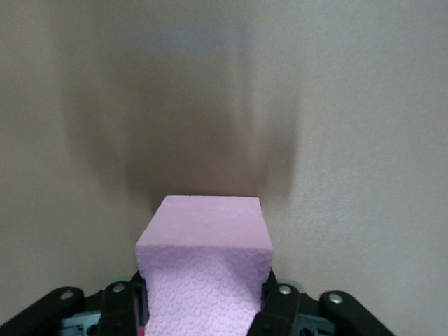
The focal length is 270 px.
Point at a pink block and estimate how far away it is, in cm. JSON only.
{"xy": [204, 248], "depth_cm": 11.6}
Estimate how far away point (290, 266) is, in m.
0.185
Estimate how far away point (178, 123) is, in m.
0.167
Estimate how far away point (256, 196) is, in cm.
17.4
